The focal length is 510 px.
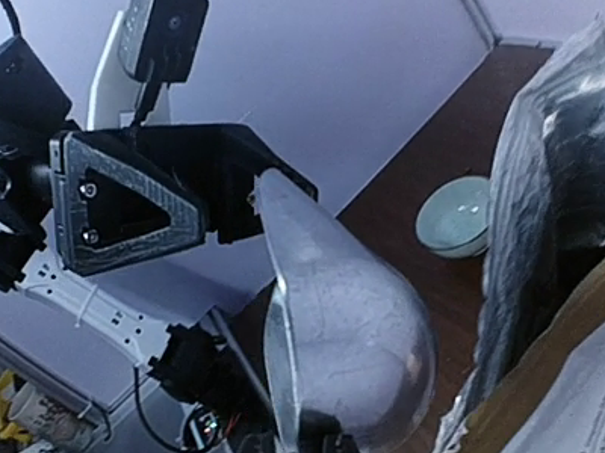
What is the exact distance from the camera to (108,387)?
0.83 meters

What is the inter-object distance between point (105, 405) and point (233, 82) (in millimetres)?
603

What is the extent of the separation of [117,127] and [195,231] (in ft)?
0.33

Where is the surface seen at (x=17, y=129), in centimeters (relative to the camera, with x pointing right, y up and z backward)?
(-16.8, 5.5, -26.6)

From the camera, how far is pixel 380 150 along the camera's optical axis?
0.89m

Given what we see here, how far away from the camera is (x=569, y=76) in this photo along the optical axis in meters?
0.23

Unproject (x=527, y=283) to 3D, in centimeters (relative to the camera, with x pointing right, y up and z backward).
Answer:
(10.1, -2.7, -21.6)

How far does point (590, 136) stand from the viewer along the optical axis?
0.26 m

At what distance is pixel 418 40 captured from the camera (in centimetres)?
85.6

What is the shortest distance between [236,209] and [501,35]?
824mm

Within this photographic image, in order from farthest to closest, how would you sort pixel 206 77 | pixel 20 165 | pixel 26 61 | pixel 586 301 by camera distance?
pixel 206 77, pixel 20 165, pixel 26 61, pixel 586 301

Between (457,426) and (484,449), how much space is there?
0.02m

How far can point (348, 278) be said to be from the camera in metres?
0.11

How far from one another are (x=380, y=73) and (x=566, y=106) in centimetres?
63.1

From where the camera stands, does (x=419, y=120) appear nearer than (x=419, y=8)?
No

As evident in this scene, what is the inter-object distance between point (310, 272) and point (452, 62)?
2.922 ft

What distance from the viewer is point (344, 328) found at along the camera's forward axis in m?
0.10

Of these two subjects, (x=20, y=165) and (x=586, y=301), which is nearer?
(x=586, y=301)

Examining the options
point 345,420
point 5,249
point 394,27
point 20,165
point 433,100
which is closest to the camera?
point 345,420

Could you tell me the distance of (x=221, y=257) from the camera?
82.3 centimetres

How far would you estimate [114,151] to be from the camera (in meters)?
0.20

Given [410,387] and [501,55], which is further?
[501,55]

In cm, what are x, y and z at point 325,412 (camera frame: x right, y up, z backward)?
(0.4, -3.5, -9.1)
